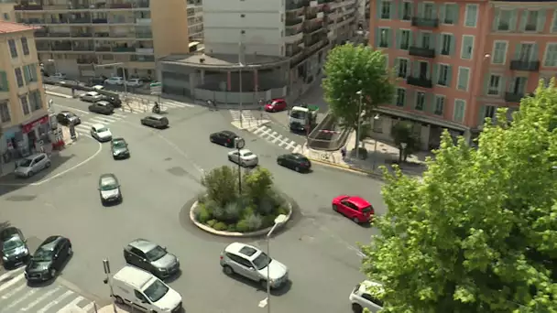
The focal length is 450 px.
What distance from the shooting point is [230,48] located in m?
70.2

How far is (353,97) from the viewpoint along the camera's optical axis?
136ft

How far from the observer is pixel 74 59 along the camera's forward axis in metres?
79.1

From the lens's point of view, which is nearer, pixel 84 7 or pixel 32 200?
pixel 32 200

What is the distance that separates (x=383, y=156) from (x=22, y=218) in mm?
31447

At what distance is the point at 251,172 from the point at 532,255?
21466 mm

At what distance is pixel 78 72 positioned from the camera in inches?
3147

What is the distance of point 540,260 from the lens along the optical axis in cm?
1327

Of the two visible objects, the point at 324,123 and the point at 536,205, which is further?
the point at 324,123

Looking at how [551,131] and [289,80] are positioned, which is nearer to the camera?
[551,131]

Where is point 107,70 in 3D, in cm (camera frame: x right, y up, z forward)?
(-2999, 1519, 7900)

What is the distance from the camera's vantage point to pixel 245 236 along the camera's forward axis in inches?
1137

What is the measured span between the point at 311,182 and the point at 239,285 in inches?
594

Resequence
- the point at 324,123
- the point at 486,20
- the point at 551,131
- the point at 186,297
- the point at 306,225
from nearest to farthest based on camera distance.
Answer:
the point at 551,131 < the point at 186,297 < the point at 306,225 < the point at 486,20 < the point at 324,123

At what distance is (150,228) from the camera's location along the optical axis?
3002 centimetres

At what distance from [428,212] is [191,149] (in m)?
34.2

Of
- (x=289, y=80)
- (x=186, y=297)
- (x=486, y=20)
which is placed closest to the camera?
(x=186, y=297)

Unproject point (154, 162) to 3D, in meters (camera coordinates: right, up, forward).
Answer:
(-11.53, -0.55, 41.81)

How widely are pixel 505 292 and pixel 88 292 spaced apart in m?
20.1

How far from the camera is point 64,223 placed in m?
30.8

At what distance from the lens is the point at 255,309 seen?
73.4 feet

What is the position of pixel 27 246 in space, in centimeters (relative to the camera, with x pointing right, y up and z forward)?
(-1560, -562, 2803)

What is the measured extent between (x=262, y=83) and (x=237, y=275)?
155 feet
